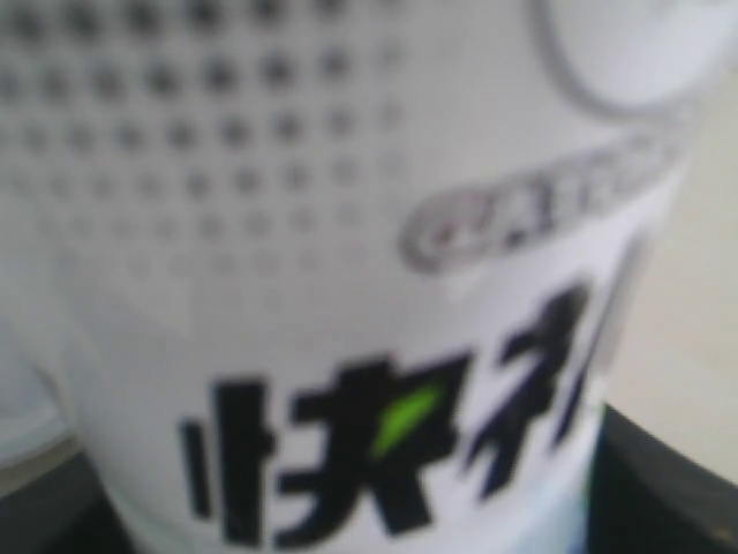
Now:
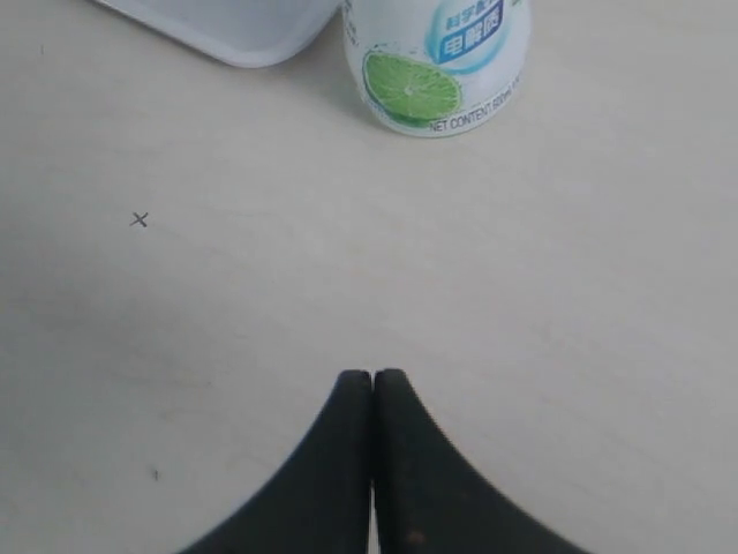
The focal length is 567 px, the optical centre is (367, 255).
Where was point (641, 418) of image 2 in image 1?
out of view
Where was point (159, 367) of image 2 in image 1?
out of view
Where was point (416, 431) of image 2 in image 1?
on the gripper
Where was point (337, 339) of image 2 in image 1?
out of view
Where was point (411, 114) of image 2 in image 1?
out of view
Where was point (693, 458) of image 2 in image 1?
out of view
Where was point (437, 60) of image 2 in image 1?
out of view
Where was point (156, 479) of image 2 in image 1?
out of view
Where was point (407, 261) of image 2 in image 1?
out of view
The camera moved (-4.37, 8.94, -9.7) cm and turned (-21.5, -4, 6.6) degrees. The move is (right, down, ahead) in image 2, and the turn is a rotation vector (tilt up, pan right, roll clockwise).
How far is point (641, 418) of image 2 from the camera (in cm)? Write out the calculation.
Match in image 1: out of view, so can't triangulate
Depth by eye ≈ 19.1 cm
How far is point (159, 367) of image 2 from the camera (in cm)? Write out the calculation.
Match in image 1: out of view, so can't triangulate
Depth by eye ≈ 23.1 cm
